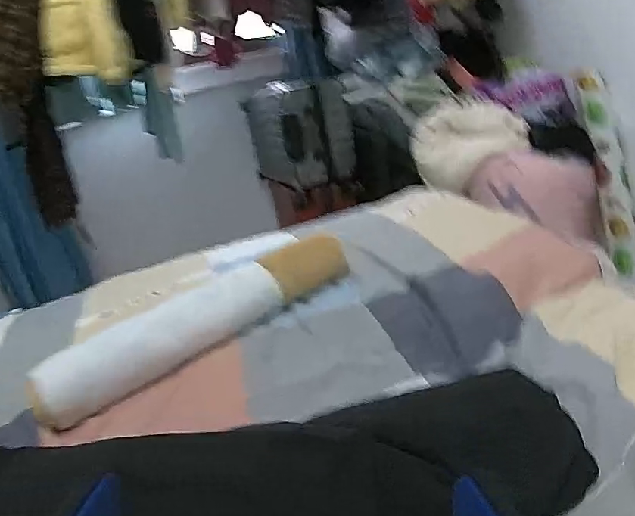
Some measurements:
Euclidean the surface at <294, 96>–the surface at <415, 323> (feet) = 4.4
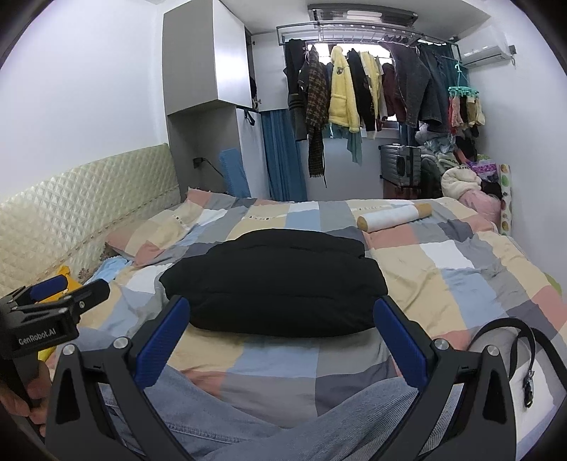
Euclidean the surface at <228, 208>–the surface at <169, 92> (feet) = 3.5
